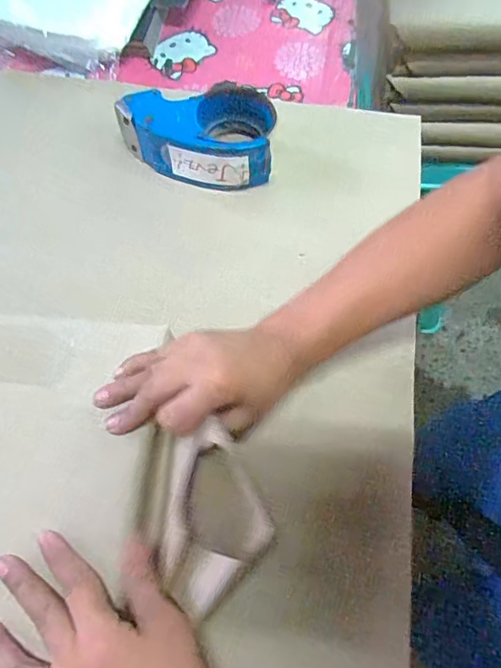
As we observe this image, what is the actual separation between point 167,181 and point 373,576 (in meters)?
0.407

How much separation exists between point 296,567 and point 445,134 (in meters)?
0.737

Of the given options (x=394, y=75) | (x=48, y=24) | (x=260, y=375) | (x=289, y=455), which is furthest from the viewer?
(x=394, y=75)

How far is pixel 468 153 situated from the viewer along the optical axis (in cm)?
81.8

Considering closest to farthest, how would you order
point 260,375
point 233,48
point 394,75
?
point 260,375 < point 233,48 < point 394,75

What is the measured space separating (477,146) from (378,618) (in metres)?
0.766

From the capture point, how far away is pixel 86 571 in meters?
0.302

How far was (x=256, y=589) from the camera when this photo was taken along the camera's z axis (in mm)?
339

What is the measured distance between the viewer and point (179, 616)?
0.961ft

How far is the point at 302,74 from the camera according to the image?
568 mm

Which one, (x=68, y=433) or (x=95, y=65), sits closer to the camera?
(x=68, y=433)

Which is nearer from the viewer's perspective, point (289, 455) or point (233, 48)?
point (289, 455)

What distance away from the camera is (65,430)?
0.345 m

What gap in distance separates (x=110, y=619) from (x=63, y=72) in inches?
22.74

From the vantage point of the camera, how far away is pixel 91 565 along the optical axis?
30.6 cm

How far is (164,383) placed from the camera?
1.061ft

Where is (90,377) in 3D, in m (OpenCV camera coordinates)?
(-0.117, 0.032, 0.357)

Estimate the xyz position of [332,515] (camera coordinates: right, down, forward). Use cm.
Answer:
(6.1, 13.6, 36.3)

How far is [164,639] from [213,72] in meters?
0.578

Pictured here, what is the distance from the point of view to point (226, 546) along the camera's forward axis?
30.6 centimetres

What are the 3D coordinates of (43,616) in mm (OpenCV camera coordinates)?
(-121, 165, 288)

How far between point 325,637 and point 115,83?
58.0 centimetres

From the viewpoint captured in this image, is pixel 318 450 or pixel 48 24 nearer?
pixel 318 450
